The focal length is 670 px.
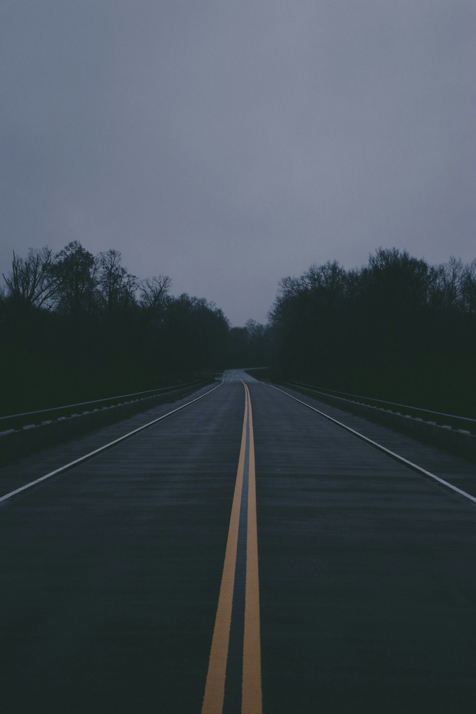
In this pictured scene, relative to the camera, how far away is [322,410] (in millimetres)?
38062

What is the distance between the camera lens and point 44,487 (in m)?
11.5

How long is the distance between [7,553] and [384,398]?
94.7 ft

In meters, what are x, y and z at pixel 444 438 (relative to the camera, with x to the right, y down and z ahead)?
(6.03, 2.37, 19.39)

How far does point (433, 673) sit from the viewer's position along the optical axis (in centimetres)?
430

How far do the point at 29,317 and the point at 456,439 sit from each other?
3952 centimetres

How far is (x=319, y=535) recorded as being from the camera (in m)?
8.14

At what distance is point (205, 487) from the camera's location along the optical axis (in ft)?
38.2

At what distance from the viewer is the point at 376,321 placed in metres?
72.6

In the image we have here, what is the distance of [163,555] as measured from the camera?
7219 mm

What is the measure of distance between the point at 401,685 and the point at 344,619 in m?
1.17

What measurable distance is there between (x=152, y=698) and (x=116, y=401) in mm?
29165

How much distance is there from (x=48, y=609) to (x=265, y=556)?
251cm

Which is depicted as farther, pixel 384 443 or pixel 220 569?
pixel 384 443

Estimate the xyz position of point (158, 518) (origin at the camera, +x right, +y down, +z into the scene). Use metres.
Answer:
(-1.09, 2.21, 9.12)

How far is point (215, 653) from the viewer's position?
181 inches

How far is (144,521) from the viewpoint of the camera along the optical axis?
349 inches

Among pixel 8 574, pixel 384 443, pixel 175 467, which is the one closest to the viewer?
pixel 8 574

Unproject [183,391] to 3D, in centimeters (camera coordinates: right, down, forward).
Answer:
(-548, 355, 6744)

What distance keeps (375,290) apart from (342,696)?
72923 millimetres

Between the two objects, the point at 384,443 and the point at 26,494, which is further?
the point at 384,443

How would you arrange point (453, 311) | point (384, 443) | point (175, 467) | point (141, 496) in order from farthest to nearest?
point (453, 311), point (384, 443), point (175, 467), point (141, 496)
